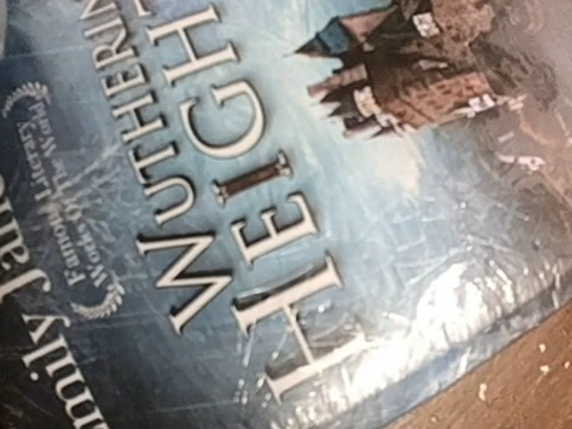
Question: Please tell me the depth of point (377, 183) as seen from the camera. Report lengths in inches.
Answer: 4.2 inches.

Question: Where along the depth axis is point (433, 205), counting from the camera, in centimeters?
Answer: 10.8 centimeters.

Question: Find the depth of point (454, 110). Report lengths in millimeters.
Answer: 114 millimeters.

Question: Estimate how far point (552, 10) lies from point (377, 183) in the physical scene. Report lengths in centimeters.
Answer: 9.1 centimeters.

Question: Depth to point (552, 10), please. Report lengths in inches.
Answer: 5.1 inches.

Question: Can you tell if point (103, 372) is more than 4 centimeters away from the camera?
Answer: Yes.

